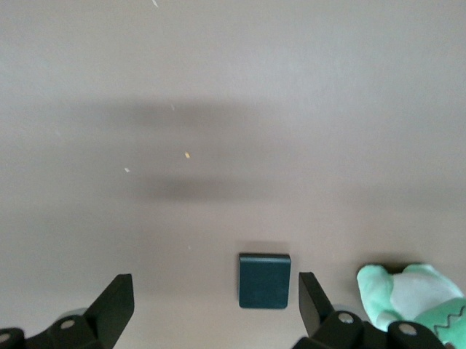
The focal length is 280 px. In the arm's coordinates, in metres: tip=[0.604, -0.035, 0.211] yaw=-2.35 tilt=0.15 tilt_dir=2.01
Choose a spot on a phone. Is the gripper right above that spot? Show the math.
Phone: at (263, 279)
Where the gripper would land: (233, 180)
Gap right in the picture ≈ 0.043 m
Gap up in the picture ≈ -0.143 m
Picture right, in the arm's axes = (cos(yaw), sin(yaw)) = (cos(-2.35), sin(-2.35)) = (-0.703, -0.711)
Picture up, in the arm's axes = (-sin(yaw), cos(yaw)) = (0.711, -0.703)
Move = gap right × picture right + gap up × picture up = 0.043 × (-0.703, -0.711) + (-0.143) × (0.711, -0.703) = (-0.132, 0.070) m
New position = tip + move = (0.604, -0.035) + (-0.132, 0.070) = (0.472, 0.035) m
Length of the move = √((-0.132)² + 0.070²) = 0.149 m
Lined up (within 0.02 m)? 0.149 ≥ 0.02, so no
